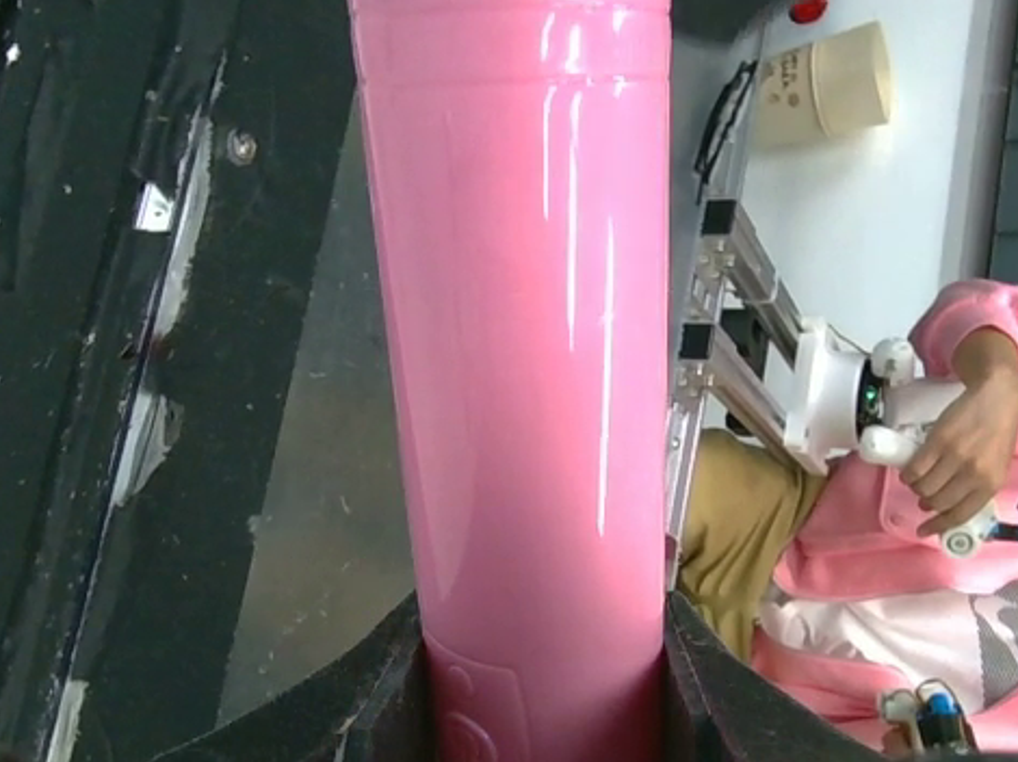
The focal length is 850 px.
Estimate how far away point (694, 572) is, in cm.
101.3
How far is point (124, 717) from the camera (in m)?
0.29
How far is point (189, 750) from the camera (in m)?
0.08
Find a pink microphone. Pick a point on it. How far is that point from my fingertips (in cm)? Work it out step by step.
Where the fingertips would meet: at (556, 606), depth ≈ 14.9 cm
Pink microphone: at (512, 83), depth ≈ 7.5 cm
Ahead = object depth - fingertip depth = 7.5 - 14.9 = -7.4 cm
Right of the fingertips ≈ -0.1 cm
Down from the fingertips ≈ -5.6 cm
Total distance = sqrt(ahead^2 + right^2 + down^2) = sqrt((-7.4)^2 + (-0.1)^2 + (-5.6)^2) = 9.3 cm
